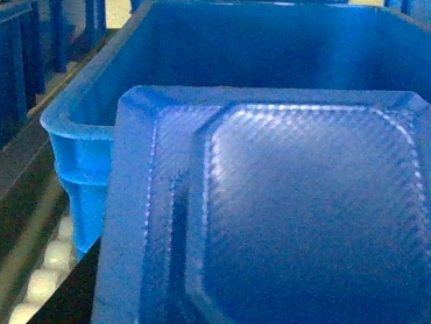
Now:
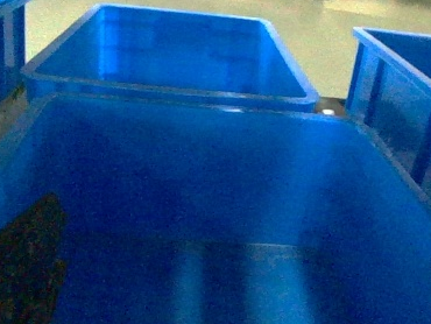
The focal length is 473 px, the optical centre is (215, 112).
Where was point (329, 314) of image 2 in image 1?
hidden
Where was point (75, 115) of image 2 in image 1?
[172, 14]
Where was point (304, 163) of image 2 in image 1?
[345, 42]
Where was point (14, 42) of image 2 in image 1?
[99, 2]
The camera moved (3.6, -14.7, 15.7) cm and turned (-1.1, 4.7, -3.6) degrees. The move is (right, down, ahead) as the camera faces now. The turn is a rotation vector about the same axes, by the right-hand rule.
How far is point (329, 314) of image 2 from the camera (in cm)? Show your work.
Match in image 1: hidden, so can't triangulate
Estimated depth ≈ 43.7 cm
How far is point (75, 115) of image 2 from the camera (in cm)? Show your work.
Match in image 1: (172, 14)
Lens distortion: small
Corrected for the turn = (172, 14) rotated by (1.1, -4.7, 3.6) degrees = (139, 0)
Disparity in y = 0 - 115 = -115 px
Pixels from centre = 0 - 112 = -112 px
Depth = (focal length · move down - pixels from centre · move ahead) / disparity = (473 · (-14.7) - (-112) · 15.7) / (-115) = (-6953.1 - (-1758.4)) / (-115) = -5194.7 / (-115) = 45.2 cm
